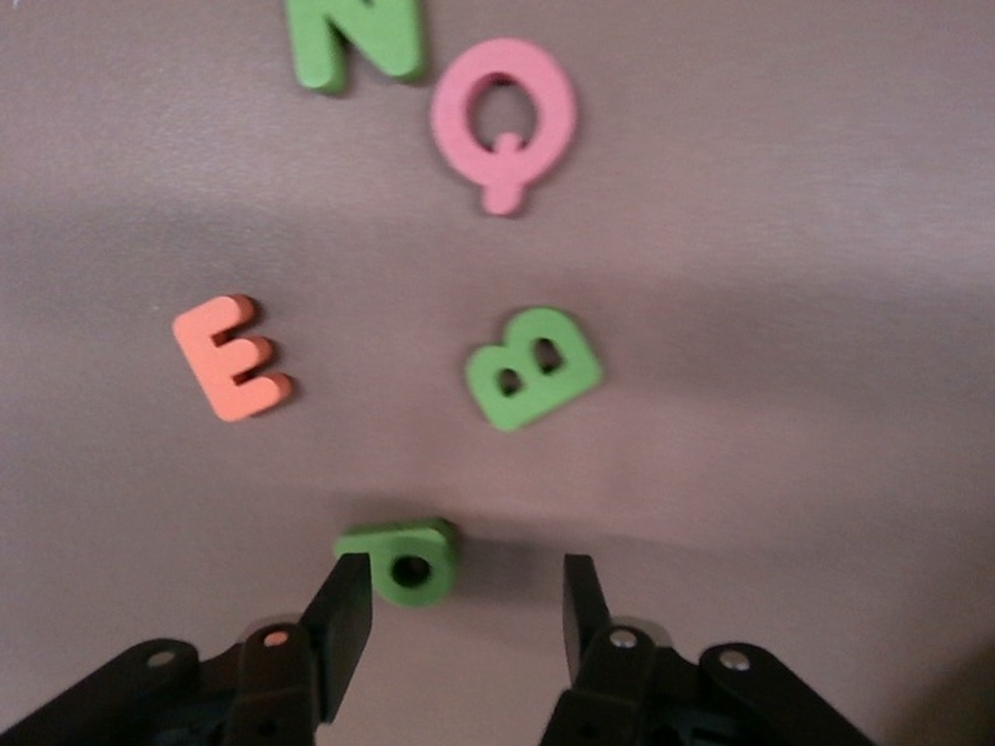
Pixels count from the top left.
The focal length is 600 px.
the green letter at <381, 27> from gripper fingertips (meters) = 0.147
